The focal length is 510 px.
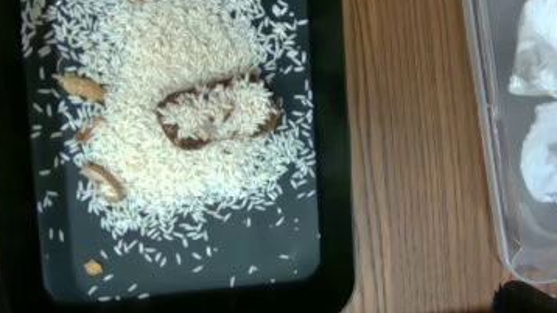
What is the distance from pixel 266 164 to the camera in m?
0.307

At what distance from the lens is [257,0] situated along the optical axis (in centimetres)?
29.5

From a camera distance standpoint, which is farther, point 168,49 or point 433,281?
point 433,281

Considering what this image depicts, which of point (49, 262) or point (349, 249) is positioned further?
point (349, 249)

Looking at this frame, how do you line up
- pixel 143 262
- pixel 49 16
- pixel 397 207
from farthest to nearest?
pixel 397 207, pixel 143 262, pixel 49 16

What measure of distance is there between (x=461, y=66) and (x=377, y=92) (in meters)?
0.059

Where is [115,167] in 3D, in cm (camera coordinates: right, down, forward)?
(-9.5, 0.6, 29.1)

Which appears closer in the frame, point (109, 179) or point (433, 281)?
point (109, 179)

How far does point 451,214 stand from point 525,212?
0.156 feet

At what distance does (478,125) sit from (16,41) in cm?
28.6

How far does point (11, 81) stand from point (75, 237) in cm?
9.7

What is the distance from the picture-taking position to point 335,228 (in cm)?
32.0

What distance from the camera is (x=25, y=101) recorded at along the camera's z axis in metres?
0.279

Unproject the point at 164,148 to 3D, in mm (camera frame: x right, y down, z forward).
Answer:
(-67, -5, 293)

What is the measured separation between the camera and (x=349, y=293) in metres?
0.326

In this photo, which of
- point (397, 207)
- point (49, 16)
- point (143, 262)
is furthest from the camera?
point (397, 207)

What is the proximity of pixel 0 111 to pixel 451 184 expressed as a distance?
10.92 inches

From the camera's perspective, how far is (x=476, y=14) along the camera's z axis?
32.2 centimetres

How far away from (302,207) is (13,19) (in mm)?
201

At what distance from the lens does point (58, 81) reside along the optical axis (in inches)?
11.06

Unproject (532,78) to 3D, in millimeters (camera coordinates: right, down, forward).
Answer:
(150, -46, 302)

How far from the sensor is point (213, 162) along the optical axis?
300 millimetres

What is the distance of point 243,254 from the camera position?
31.2 centimetres
